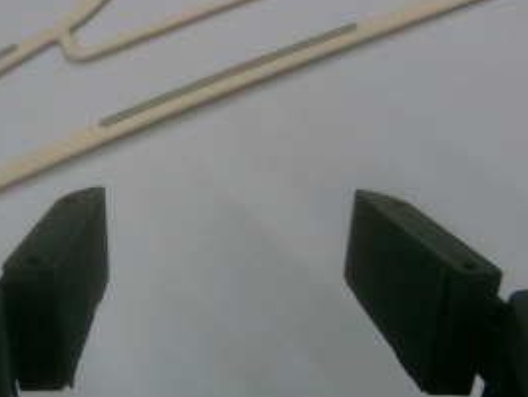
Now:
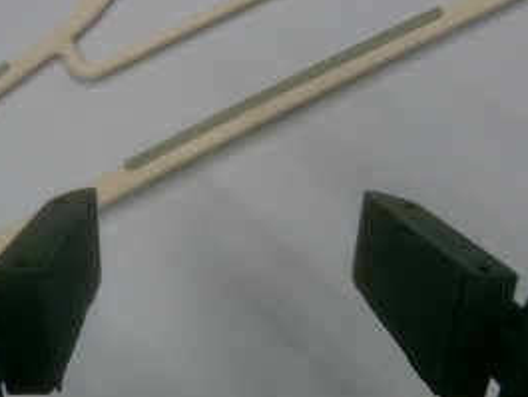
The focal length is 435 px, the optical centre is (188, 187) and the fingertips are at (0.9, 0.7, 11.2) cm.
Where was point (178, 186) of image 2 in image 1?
[140, 141]
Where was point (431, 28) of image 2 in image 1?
[348, 38]
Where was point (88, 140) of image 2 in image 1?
[74, 104]
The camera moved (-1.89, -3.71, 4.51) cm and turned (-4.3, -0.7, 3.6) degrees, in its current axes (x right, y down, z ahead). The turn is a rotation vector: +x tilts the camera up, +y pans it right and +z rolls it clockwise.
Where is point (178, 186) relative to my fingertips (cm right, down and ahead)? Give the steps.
In image 1: (140, 141)
Lens distortion: small
Corrected for the turn = (140, 141) rotated by (4.3, 0.7, -3.6) degrees = (141, 111)
Disparity in y = 111 - 186 = -75 px
Pixels from centre = 111 - 187 = -76 px
Depth = (focal length * move down - pixels from centre * move ahead) / disparity = (435 * (-3.71) - (-76) * 4.51) / (-75) = (-1613.85 - (-342.76)) / (-75) = -1271.09 / (-75) = 16.9 cm
Right of the camera = (x - centre x) * depth / focal length = (178 - 188) * 16.9 / 435 = -0.4 cm
Down from the camera = (y - centre y) * depth / focal length = (186 - 187) * 16.9 / 435 = 0.0 cm
From the fingertips = (right, down, depth) - fingertips = (-0.4, 0.0, 16.9) - (0.9, 0.7, 11.2) = (-1.3, -0.7, 5.7) cm
Between the fingers? no
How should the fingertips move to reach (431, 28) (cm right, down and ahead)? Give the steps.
In image 1: (348, 38)
Lens distortion: small
Corrected for the turn = (348, 38) rotated by (4.3, 0.7, -3.6) degrees = (348, -11)
Disparity in x = 348 - 431 = -83 px
Pixels from centre = 348 - 188 = 160 px
Depth = (focal length * move right - pixels from centre * move ahead) / disparity = (435 * (-1.89) - 160 * 4.51) / (-83) = (-822.15 - 721.6) / (-83) = -1543.75 / (-83) = 18.6 cm
Right of the camera = (x - centre x) * depth / focal length = (431 - 188) * 18.6 / 435 = 10.4 cm
Down from the camera = (y - centre y) * depth / focal length = (28 - 187) * 18.6 / 435 = -6.8 cm
From the fingertips = (right, down, depth) - fingertips = (10.4, -6.8, 18.6) - (0.9, 0.7, 11.2) = (9.5, -7.5, 7.4) cm
Between the fingers? no
